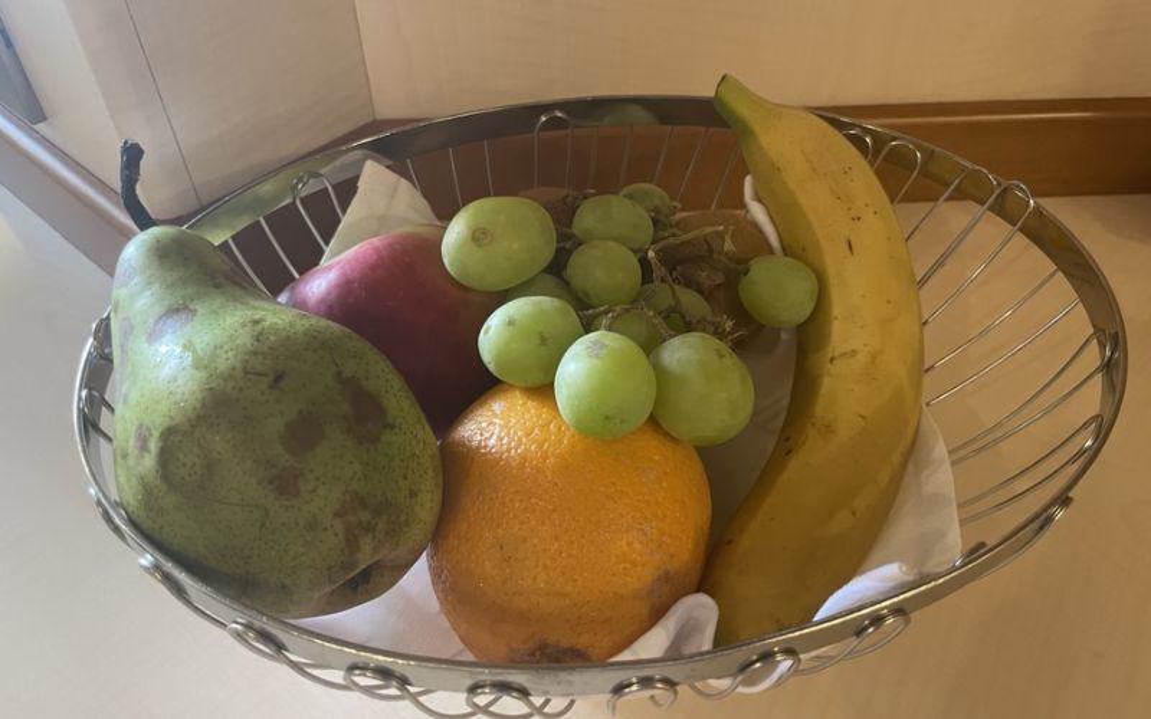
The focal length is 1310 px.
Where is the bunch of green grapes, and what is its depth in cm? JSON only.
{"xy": [615, 315], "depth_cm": 36.9}
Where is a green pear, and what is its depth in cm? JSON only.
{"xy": [262, 434], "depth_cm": 32.3}
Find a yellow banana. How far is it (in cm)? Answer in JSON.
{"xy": [829, 374], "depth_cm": 40.4}
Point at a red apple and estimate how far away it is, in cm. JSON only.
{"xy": [407, 315], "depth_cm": 39.7}
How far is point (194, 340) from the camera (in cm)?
33.7
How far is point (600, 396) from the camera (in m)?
0.34
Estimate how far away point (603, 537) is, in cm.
34.5
